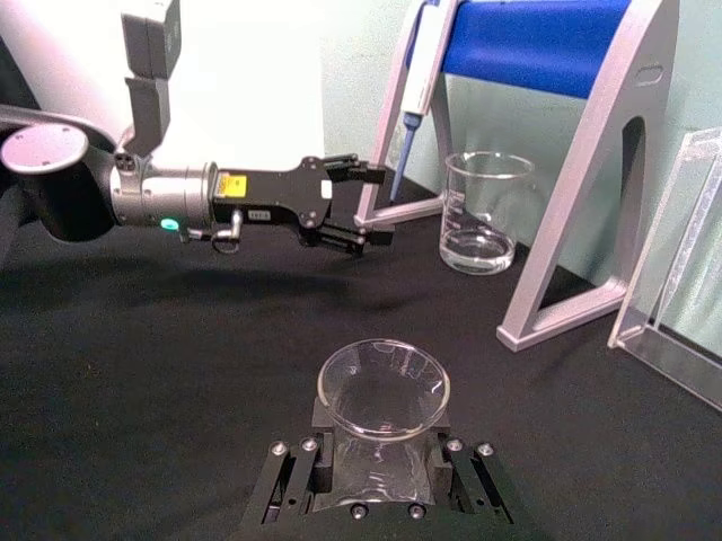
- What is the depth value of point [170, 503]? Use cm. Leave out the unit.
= 26.9
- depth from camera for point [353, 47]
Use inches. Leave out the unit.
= 33.4
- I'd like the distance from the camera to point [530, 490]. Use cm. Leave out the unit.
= 27.4
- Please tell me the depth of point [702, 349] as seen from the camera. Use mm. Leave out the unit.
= 384
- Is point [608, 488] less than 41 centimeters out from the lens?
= yes
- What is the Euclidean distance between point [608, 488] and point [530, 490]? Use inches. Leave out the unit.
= 1.9
